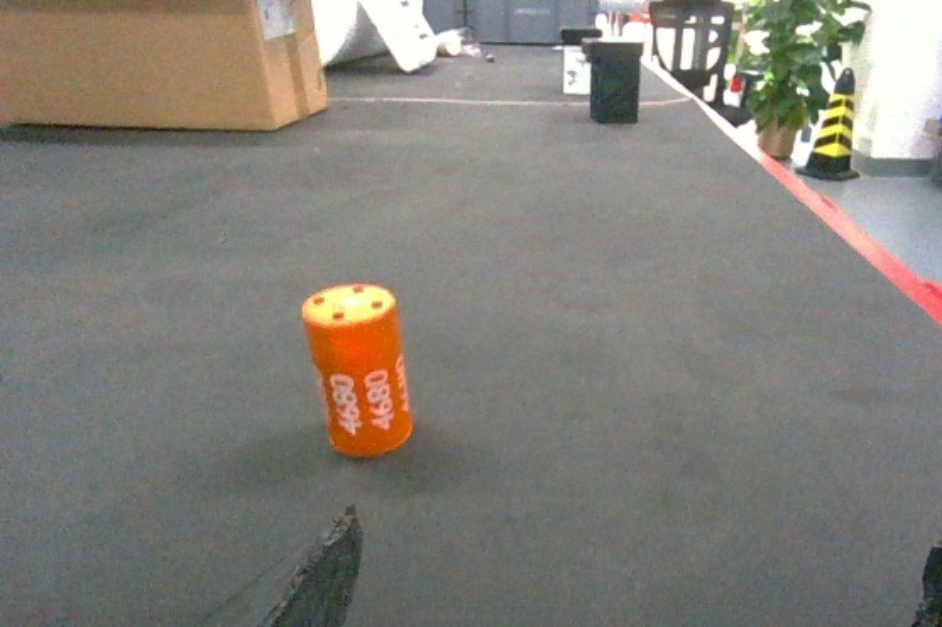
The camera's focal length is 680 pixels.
How wide is the orange cap where the fingers would close on it, in centimeters? Just the number. 4.3
Length of the orange cap, in centimeters? Just the number. 9.2
